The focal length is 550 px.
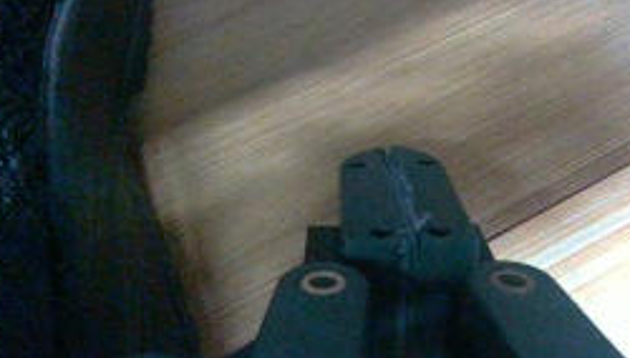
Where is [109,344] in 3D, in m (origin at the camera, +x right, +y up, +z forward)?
(-0.031, -0.025, 0.082)

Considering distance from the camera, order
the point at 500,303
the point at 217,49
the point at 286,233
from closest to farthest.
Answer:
the point at 500,303 < the point at 286,233 < the point at 217,49

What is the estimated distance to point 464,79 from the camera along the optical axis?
0.127 m

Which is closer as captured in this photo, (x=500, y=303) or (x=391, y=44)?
(x=500, y=303)

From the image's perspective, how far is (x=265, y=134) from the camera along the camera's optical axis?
0.415ft

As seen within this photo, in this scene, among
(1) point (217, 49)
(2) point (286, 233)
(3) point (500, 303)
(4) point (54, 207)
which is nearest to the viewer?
(3) point (500, 303)

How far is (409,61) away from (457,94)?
1.4 centimetres

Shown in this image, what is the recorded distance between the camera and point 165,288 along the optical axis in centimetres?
11.1

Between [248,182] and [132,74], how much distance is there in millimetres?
41

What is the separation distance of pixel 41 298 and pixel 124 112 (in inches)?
2.02

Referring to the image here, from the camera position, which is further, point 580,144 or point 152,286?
point 580,144

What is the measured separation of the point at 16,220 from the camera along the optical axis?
0.087 metres

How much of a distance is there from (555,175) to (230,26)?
0.087 metres

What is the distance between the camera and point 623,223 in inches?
4.26

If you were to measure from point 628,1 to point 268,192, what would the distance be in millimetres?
100

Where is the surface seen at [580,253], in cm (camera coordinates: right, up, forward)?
(5.3, -1.5, 10.7)

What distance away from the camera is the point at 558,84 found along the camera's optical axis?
4.86 inches

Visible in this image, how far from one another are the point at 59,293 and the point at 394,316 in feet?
0.180

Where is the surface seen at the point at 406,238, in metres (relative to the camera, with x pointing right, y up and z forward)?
(0.013, -0.008, 0.075)

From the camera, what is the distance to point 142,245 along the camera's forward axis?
10.3 cm

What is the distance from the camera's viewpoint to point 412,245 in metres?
0.075

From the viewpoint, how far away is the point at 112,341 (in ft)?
0.271

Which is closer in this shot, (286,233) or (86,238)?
(86,238)
